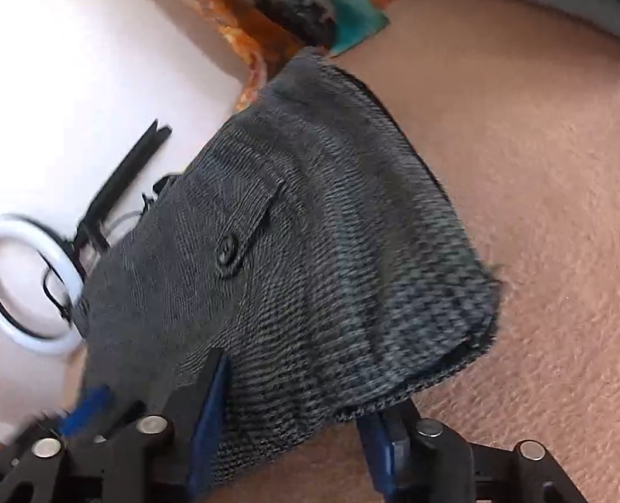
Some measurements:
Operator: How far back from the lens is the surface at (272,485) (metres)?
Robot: About 0.127m from the camera.
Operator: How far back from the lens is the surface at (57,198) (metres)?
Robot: About 0.397m from the camera.
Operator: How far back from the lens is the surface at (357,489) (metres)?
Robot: About 0.102m from the camera.
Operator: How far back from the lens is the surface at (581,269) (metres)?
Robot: About 0.083m from the camera.
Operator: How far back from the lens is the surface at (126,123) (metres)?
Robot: About 0.351m from the camera.
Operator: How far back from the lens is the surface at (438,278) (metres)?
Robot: About 0.083m from the camera.
